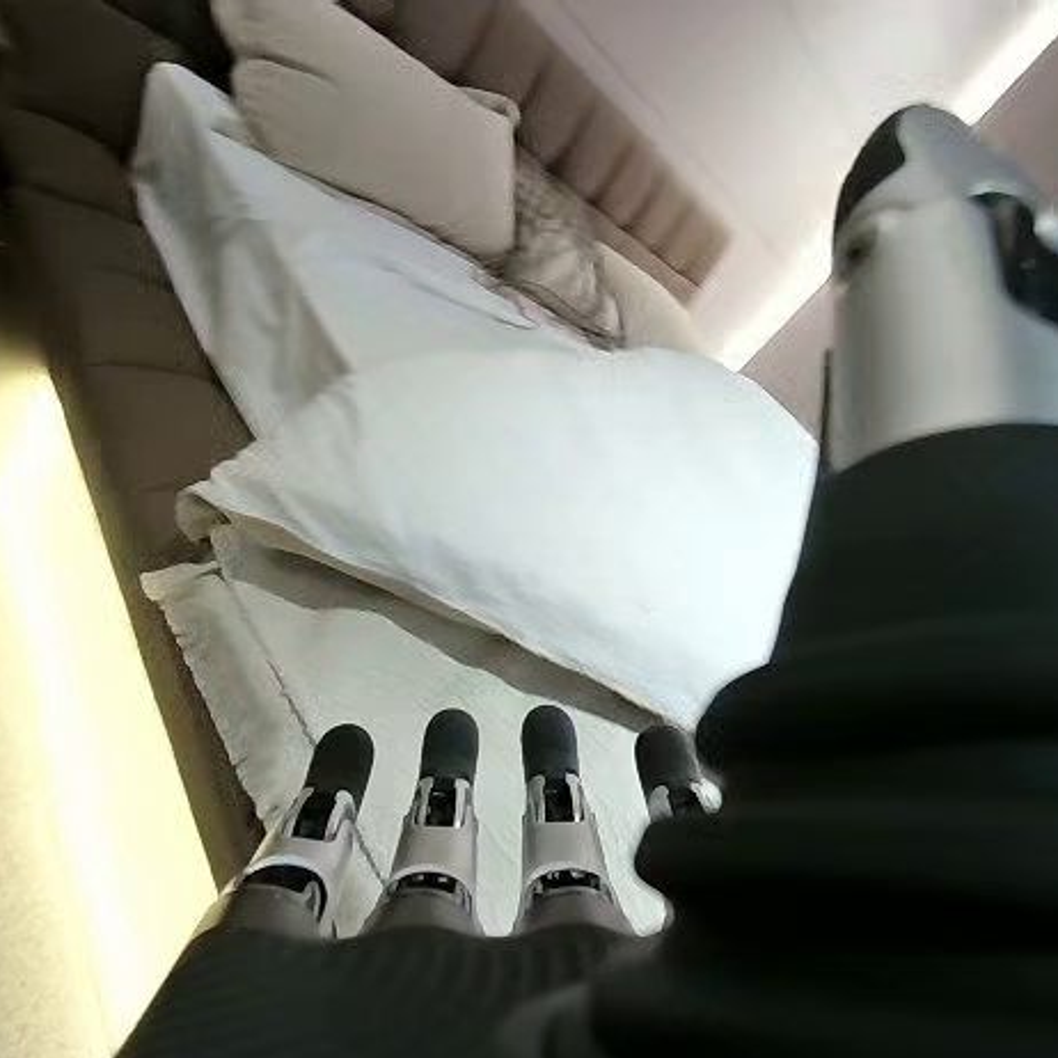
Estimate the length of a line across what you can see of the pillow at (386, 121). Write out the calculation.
True span: about 54.9 cm
Endpoints: (230, 43), (511, 184)
Span in pixels = sqrt((511 - 230)^2 + (184 - 43)^2) = 314 px
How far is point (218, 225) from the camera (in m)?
0.907
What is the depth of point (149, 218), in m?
1.005
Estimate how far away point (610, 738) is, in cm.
52.6
